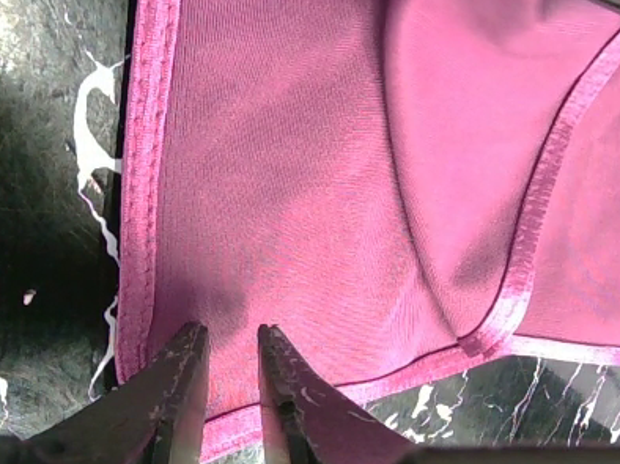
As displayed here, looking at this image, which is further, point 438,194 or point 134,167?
point 438,194

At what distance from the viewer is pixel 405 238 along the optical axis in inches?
7.33

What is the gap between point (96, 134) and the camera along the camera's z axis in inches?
4.52

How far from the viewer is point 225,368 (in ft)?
0.521

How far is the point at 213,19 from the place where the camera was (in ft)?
0.399

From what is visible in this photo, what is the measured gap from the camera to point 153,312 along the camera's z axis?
0.447 feet

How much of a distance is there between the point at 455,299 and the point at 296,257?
73 millimetres

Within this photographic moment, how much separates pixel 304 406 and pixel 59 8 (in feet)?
0.256

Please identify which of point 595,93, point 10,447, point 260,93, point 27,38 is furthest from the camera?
point 595,93

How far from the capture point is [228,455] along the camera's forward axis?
0.175 m

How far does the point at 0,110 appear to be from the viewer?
102mm

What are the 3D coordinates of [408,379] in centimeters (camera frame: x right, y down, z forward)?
(3.4, 5.1, 21.6)

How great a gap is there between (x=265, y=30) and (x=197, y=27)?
1.6 cm

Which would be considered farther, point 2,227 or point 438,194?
point 438,194

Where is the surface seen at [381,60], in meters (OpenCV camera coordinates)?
(0.017, -0.042, 0.154)

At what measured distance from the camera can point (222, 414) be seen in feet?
0.541

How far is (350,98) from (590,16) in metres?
0.082

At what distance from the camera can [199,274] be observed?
142mm

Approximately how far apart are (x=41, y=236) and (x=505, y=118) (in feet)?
0.452

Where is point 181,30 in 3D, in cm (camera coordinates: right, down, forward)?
(-2.5, -3.9, 11.8)

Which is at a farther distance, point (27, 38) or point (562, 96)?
point (562, 96)

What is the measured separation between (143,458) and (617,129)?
21.9 cm

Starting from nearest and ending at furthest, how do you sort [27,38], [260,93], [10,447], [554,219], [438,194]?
[10,447], [27,38], [260,93], [438,194], [554,219]
